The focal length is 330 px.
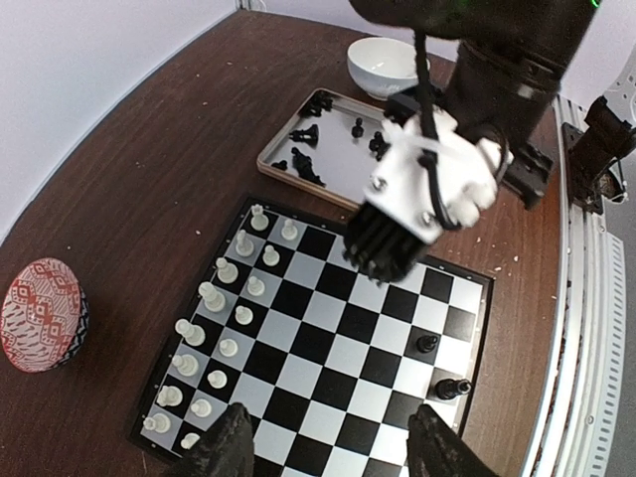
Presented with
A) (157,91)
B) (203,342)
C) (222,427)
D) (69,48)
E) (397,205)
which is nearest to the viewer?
(222,427)

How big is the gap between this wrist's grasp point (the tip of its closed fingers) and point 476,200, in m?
0.10

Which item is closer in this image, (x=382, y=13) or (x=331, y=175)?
(x=382, y=13)

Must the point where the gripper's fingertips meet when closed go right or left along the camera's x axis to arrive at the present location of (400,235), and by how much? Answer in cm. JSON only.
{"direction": "right", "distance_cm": 3.0}

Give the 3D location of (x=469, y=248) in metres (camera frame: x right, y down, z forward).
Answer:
(0.162, 0.000, 0.358)

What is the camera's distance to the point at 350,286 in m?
0.31

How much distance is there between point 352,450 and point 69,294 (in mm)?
327

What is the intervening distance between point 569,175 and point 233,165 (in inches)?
19.43

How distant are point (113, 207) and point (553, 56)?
44.5cm

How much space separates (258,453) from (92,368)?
193 millimetres

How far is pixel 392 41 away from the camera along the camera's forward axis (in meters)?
0.44

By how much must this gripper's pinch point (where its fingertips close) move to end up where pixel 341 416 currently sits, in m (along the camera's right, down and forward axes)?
(0.011, 0.089, 0.165)

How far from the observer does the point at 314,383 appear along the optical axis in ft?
0.89

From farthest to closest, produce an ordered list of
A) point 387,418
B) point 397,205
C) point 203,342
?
point 203,342 > point 387,418 > point 397,205

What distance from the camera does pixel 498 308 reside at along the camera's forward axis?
327 mm

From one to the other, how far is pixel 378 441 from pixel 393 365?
6.9 centimetres

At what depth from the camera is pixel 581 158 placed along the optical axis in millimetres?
415

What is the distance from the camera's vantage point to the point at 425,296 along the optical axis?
312mm

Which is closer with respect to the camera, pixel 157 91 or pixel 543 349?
pixel 543 349

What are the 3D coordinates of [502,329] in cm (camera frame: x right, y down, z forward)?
(18.7, 8.6, 31.6)

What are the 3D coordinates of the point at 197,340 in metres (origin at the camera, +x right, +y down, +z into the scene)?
(-0.115, 0.082, 0.276)

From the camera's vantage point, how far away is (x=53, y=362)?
0.24m

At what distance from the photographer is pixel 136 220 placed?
0.35m

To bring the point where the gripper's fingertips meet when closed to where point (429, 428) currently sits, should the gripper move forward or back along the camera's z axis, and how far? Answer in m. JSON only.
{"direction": "back", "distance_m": 0.017}

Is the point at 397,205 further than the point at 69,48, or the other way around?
the point at 69,48

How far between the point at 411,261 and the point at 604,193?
20.53 inches

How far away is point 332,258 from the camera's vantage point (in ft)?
1.06
